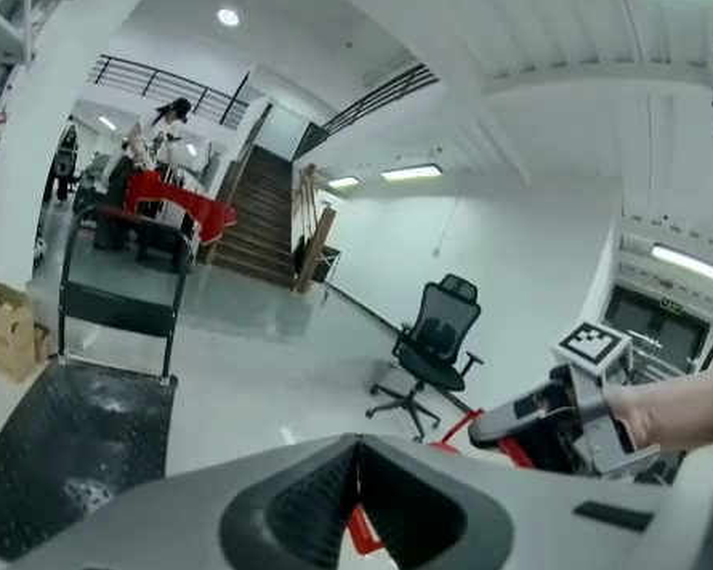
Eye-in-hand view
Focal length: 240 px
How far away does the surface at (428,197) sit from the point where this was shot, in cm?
372.0 centimetres.
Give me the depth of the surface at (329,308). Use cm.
325.0 centimetres.
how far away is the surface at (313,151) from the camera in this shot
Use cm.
531.6 centimetres.
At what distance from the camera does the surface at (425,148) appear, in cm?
317.5 centimetres.
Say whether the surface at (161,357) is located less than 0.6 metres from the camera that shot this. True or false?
False.
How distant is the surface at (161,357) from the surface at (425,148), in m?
3.738 metres.
